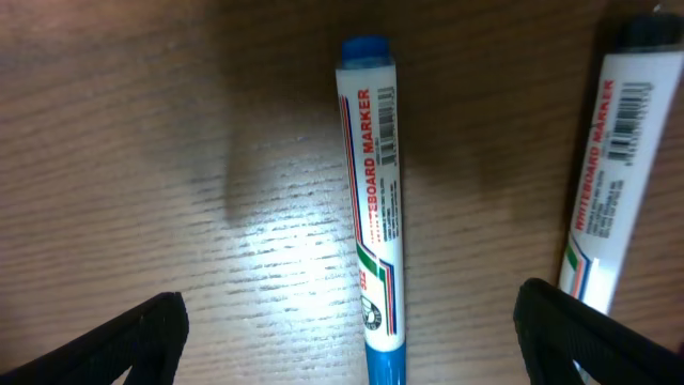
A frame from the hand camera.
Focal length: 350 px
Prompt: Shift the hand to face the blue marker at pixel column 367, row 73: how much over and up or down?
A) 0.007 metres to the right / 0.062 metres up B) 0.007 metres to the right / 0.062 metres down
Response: A)

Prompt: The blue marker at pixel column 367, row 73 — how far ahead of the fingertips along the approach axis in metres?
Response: 0.019 metres

